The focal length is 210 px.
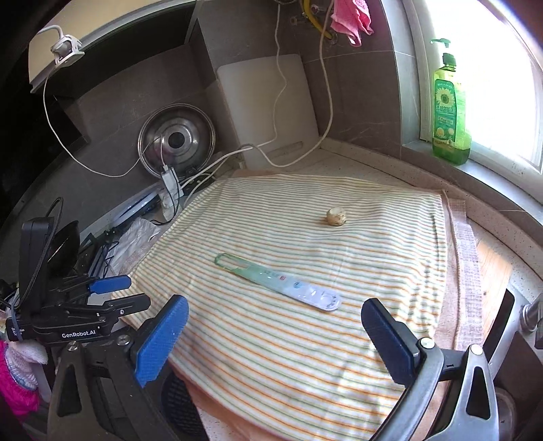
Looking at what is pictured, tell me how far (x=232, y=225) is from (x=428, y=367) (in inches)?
14.97

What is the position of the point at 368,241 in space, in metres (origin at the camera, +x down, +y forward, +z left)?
(0.008, 0.277, -0.135)

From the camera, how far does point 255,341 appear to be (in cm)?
20.6

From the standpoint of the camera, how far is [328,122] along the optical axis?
0.554 meters

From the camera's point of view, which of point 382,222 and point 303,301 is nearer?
point 303,301

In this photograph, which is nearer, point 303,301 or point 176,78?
point 303,301

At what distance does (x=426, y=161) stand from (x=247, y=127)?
0.462 meters

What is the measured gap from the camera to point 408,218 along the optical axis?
289 millimetres

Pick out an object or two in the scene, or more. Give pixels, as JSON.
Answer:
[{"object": "pink rag", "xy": [349, 18]}]

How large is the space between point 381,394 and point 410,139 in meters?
0.512

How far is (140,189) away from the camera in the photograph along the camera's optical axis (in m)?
0.678

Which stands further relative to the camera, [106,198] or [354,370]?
[106,198]

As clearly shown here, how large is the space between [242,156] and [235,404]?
22.52 inches

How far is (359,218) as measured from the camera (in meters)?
0.328

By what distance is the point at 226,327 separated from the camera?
0.227m

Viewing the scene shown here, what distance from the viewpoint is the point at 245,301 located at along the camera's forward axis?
9.94 inches

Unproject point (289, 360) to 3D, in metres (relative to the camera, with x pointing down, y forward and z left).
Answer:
(0.122, 0.179, -0.016)

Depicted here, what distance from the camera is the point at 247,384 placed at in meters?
0.169
